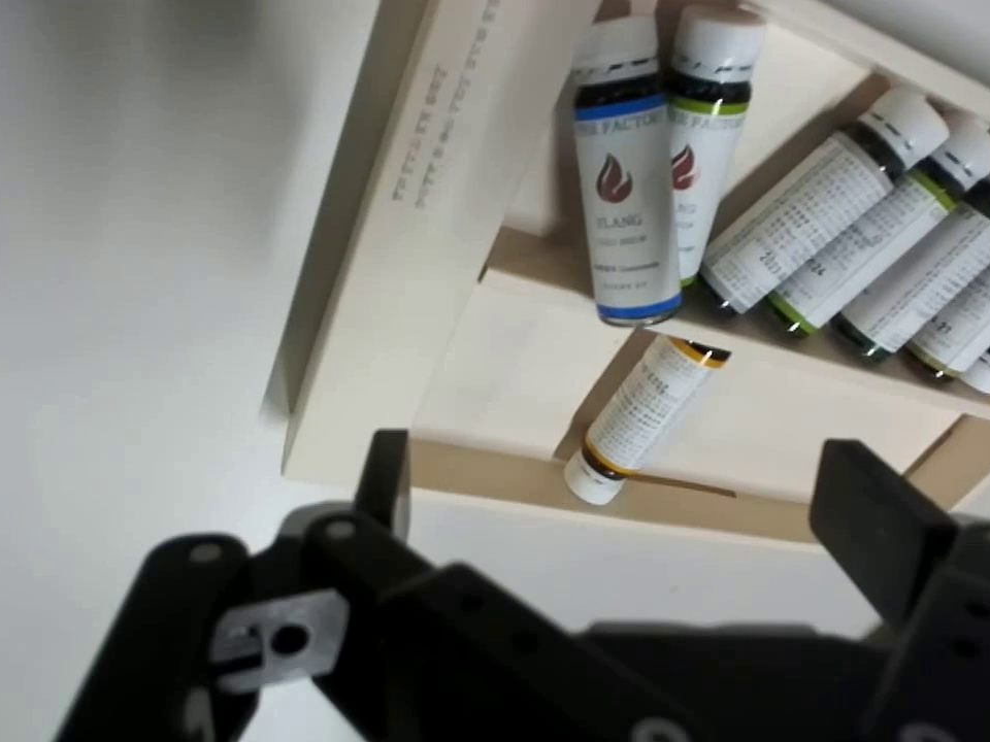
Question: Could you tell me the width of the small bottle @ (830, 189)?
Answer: Approximately 2.3 cm.

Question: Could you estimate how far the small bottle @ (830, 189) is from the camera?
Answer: Approximately 22.0 cm.

